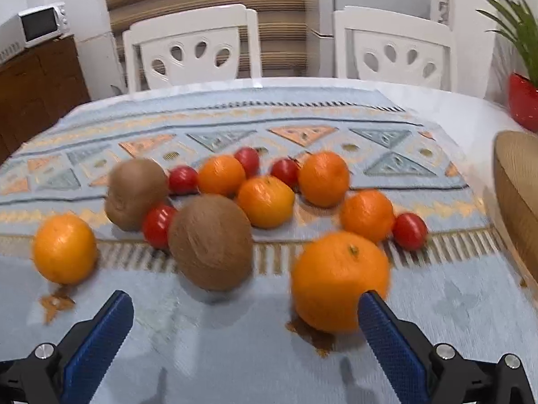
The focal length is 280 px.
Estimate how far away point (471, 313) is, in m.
0.137
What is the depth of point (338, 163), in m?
0.213
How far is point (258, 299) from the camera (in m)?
0.175
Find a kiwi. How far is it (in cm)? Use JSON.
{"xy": [210, 234], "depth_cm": 16.1}
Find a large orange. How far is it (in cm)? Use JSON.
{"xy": [342, 264], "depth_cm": 12.9}
